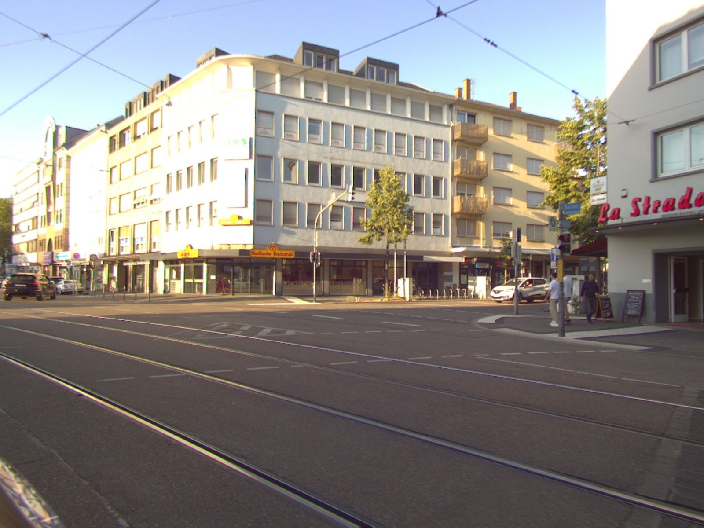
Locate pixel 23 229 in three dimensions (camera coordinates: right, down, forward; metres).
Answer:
(-52.05, -5.32, 70.97)

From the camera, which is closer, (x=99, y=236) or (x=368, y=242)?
(x=368, y=242)

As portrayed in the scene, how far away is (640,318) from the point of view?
48.5 ft

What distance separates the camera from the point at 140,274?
42265mm

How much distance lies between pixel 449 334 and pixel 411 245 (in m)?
23.7

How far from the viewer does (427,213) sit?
119 feet

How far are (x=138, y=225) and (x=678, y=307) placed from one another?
1596 inches

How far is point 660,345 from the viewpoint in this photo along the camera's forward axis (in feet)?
35.1

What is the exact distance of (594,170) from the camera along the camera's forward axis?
21.6 m

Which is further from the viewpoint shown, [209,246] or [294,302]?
[209,246]

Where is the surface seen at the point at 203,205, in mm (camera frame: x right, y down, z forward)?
(-10883, -4167, 32486)

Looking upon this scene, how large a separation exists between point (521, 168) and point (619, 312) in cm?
2759

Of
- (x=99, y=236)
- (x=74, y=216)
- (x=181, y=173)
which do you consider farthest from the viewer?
(x=74, y=216)

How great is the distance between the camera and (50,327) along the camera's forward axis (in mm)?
13114

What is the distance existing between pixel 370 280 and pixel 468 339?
22.8 m

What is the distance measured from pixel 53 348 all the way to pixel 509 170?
38.3 meters

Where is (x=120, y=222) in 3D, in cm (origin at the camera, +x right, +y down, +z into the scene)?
(-2285, -395, 4391)

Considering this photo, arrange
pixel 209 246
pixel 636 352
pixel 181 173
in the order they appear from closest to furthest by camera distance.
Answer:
pixel 636 352
pixel 209 246
pixel 181 173

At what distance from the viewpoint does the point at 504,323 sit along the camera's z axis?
1536 centimetres

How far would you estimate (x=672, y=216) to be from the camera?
12234mm

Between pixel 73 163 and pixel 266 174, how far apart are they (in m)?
34.5

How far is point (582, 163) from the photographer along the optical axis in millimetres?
21195

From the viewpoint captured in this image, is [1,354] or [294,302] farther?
[294,302]
